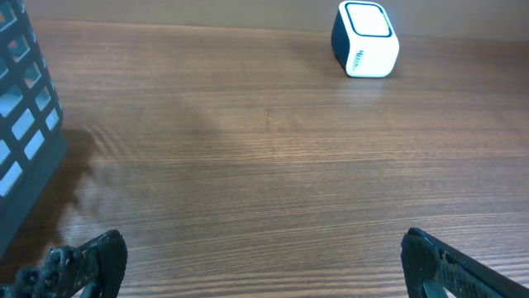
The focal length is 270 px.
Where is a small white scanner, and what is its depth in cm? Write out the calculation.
Location: (364, 40)
Opposite edges: (331, 39), (397, 39)
Size in pixels = 397 - 331 = 66 px
True size ≈ 11.3 cm
Distance from the camera = focal length × true size / size in pixels = 270 × 11.3 / 66 = 46.2 cm
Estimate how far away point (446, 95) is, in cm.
45.3
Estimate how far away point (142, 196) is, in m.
0.26
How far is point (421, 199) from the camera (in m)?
0.29
